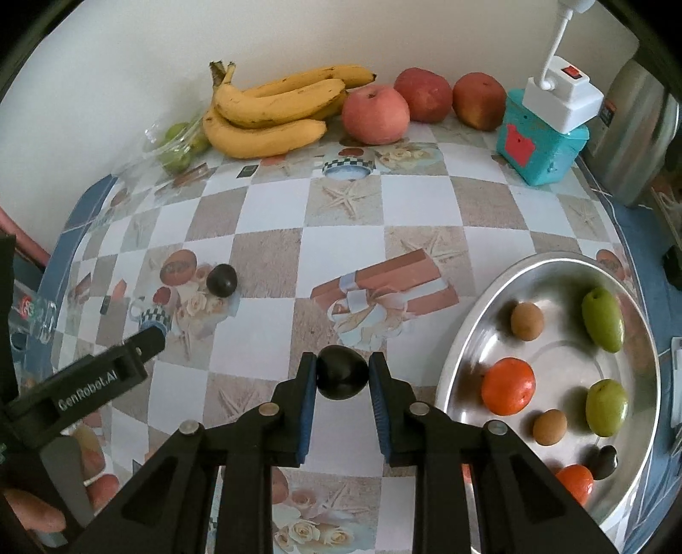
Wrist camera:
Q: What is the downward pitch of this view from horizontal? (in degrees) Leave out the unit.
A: 63
